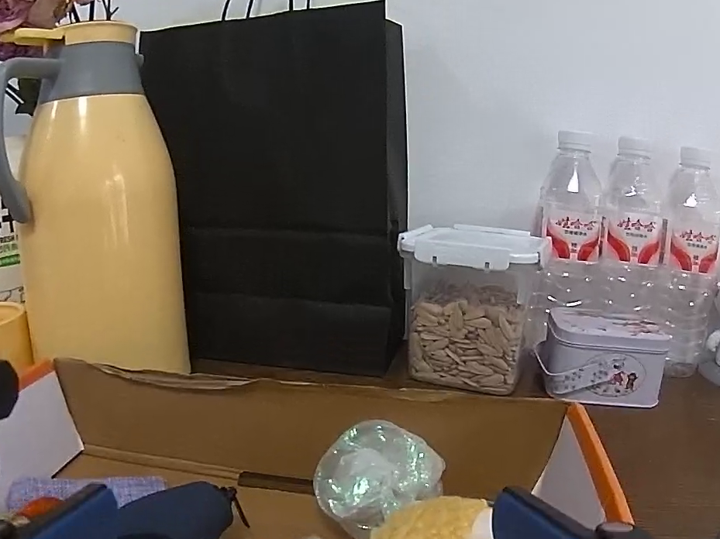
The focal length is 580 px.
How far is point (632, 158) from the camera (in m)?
0.470
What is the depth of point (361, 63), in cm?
43.1
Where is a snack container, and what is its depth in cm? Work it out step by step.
Location: (467, 275)
Opposite edges: (407, 295), (526, 316)
Size in the image = √((526 − 407)² + (316 − 295)²) = 121 px
Real size ≈ 10.2 cm
Depth = focal length × real size / size in the image = 580 × 10.2 / 121 = 48.9 cm
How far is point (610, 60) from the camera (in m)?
0.462
